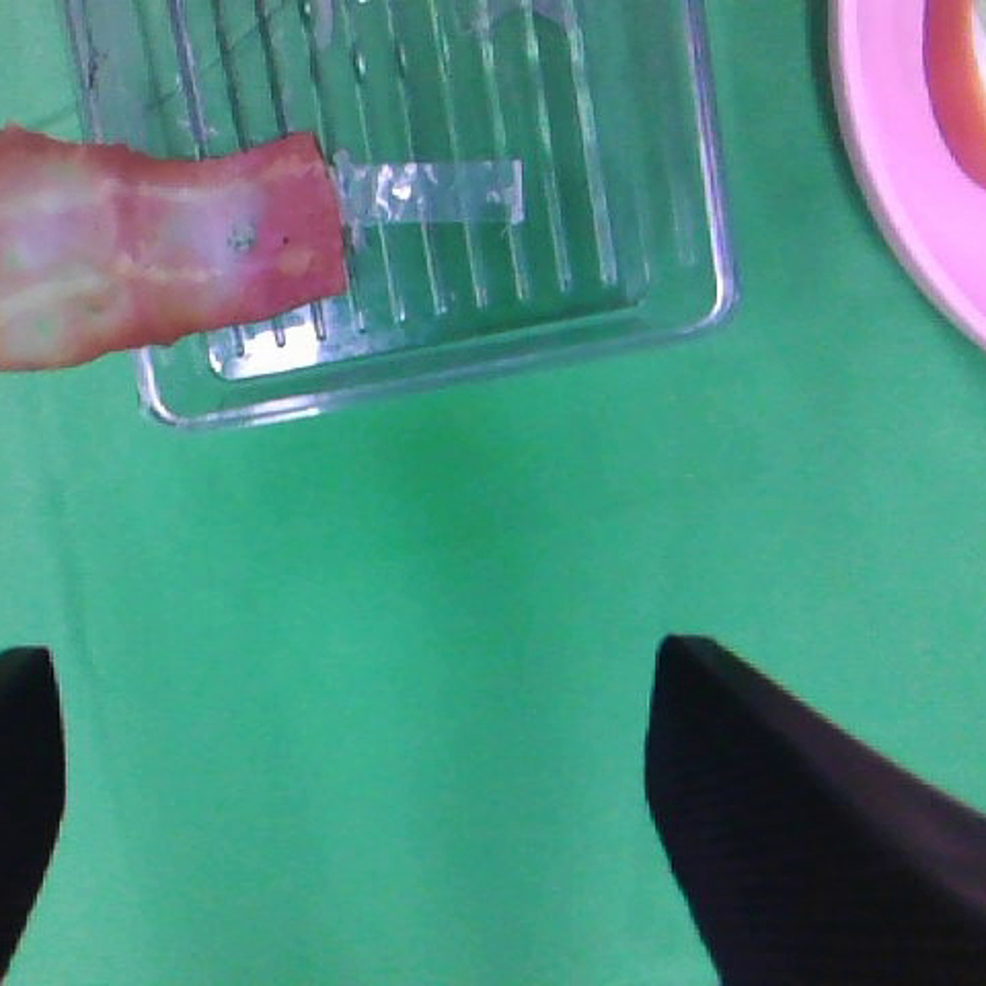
In the hand cam, gripper up or down to aim squarely at the plate at [945, 226]?
A. up
B. down
A
By how much should the gripper move forward to bring its tips level with the plate at [945, 226]?
A. 11 in
B. 6 in
C. 2 in
D. 3 in
B
Is the plate at [945, 226] to the gripper's left or to its right?
A. right
B. left
A
